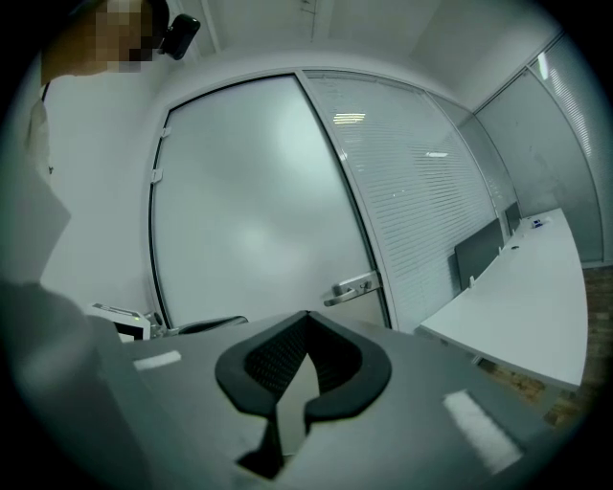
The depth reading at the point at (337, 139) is 54.9 cm.
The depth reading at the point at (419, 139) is 61.4 cm.
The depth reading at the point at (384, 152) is 57.2 cm.
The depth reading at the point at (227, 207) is 49.3 cm.
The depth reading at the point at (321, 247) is 50.4 cm.
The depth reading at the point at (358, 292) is 47.6 cm.
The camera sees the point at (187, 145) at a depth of 51.2 cm.
